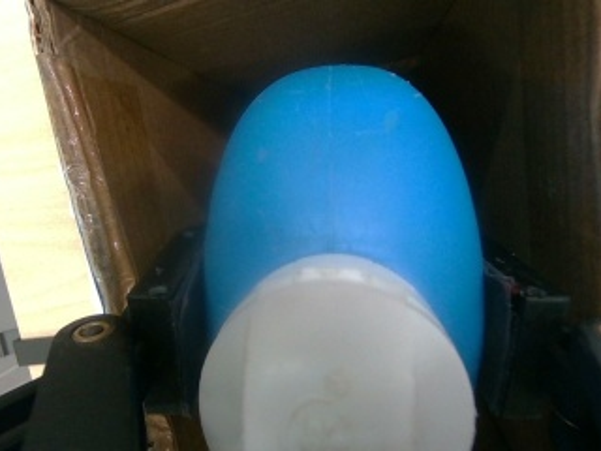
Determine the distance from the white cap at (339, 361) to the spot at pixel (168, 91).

Best guess: 3.2 inches.

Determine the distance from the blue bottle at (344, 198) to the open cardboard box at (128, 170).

Best guess: 2.1 inches.

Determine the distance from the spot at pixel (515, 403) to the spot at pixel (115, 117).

Best guess: 4.1 inches.

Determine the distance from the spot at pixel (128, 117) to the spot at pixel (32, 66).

Best guess: 9.3 inches.

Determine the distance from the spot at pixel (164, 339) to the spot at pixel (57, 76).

Best guess: 2.1 inches.

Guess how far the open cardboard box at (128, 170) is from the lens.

Estimated at 3.8 inches.

